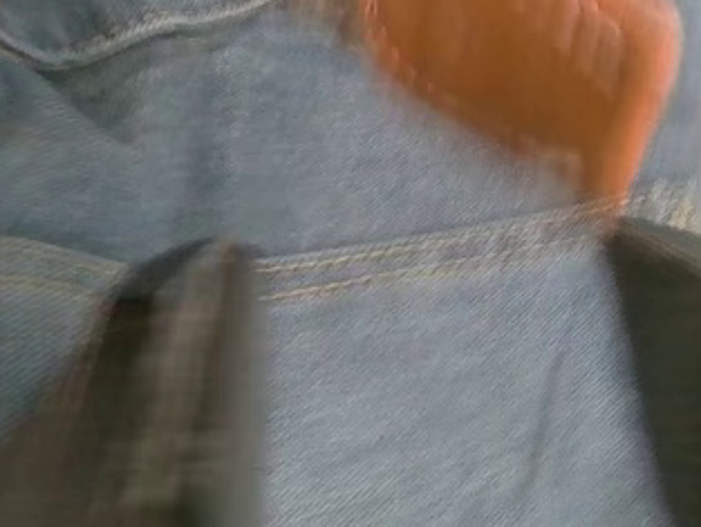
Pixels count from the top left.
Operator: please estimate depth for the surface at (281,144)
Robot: 8.3in.
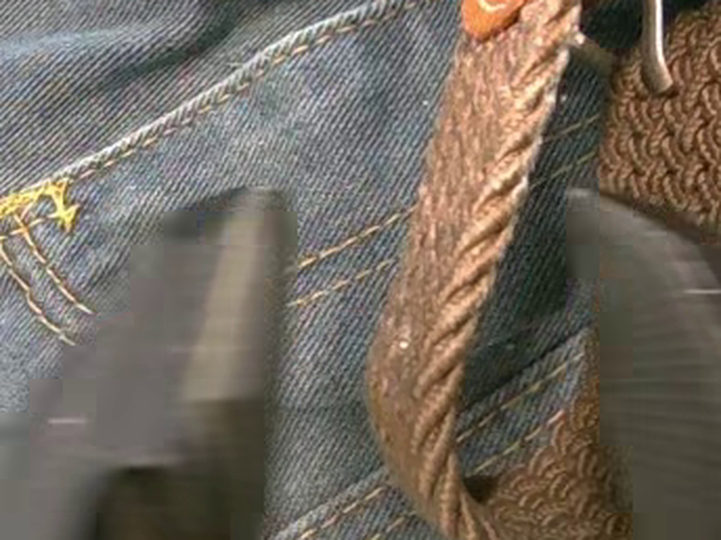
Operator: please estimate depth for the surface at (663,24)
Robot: 4.0in.
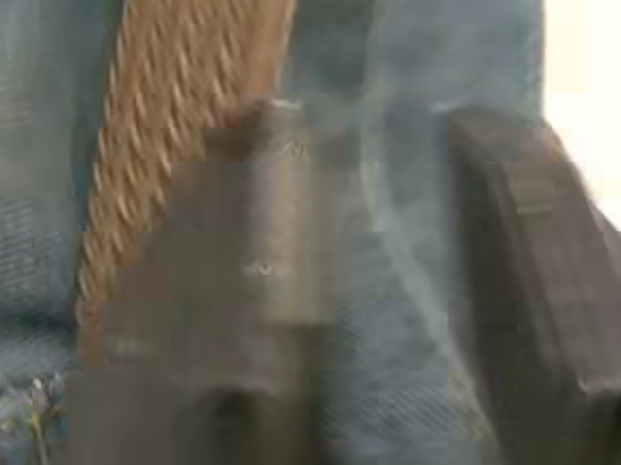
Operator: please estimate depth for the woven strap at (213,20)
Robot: 4.4in.
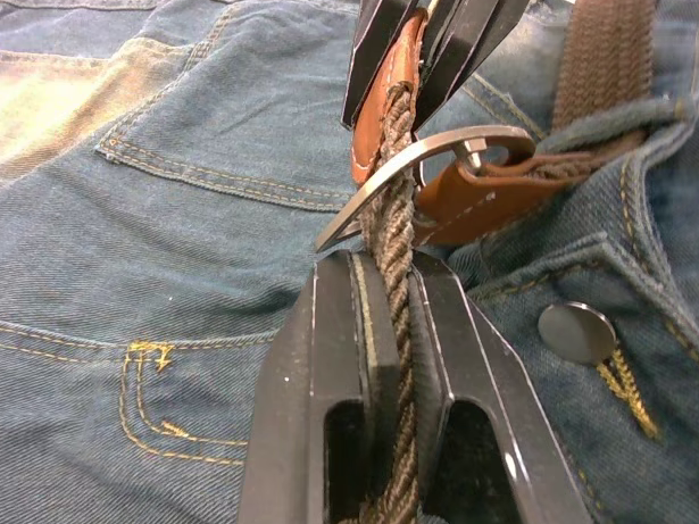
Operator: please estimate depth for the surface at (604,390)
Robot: 3.6in.
